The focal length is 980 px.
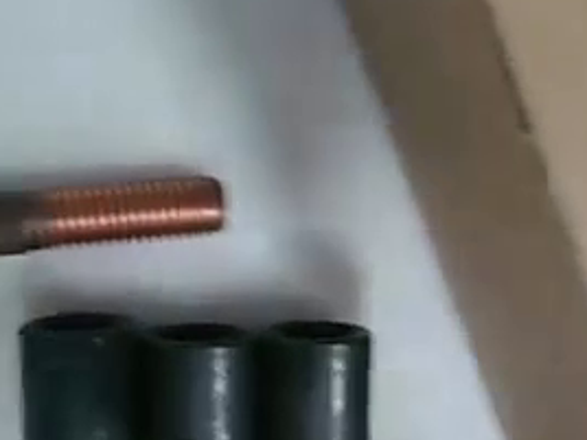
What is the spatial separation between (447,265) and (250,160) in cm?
3.5

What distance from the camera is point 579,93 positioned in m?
0.166

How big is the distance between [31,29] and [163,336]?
0.159ft

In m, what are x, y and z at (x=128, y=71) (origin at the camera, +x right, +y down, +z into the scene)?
(-0.025, -0.022, 0.149)

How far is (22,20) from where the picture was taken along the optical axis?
0.477 ft

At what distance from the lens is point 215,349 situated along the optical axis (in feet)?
0.465

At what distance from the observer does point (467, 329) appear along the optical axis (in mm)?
164

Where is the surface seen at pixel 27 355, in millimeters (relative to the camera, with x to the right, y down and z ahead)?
(-39, 20, 143)

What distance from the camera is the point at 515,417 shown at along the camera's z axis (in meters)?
0.158

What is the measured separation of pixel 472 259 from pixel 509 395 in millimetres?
26

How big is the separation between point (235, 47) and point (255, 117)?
0.011 metres

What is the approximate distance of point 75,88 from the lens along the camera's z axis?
0.486 feet

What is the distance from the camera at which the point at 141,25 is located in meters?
0.149

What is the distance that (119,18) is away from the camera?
148 mm

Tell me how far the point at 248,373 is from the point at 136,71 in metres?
0.048

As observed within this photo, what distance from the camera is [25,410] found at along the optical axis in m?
0.146

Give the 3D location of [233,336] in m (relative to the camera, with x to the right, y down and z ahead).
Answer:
(-0.009, 0.018, 0.149)

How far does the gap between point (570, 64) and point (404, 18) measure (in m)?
0.045
